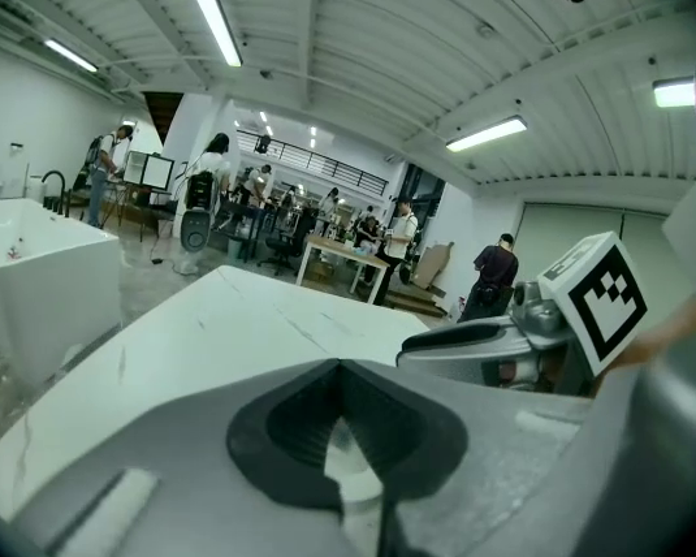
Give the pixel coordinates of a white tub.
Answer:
(24,264)

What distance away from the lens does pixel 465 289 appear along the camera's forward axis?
352.8 cm

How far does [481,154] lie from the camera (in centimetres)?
244.2

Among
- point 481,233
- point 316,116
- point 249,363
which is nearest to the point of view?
point 249,363

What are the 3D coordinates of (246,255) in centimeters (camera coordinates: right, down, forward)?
(-160.7, -34.4, 285.0)

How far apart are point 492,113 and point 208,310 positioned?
9.970ft

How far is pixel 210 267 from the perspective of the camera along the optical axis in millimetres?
2185

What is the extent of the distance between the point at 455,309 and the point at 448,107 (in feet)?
10.643

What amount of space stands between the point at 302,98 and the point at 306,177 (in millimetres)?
2201

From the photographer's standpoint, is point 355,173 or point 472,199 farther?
point 355,173

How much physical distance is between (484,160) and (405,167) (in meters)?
2.163

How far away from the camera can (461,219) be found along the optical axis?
392.8cm

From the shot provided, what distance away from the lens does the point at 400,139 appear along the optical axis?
2.922 metres

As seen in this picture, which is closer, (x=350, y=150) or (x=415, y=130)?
(x=415, y=130)

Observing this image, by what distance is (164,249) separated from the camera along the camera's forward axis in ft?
6.648

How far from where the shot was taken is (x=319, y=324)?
0.448m

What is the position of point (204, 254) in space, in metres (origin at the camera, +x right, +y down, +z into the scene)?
(-2.129, -0.326, 2.482)

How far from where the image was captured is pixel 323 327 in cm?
44.2
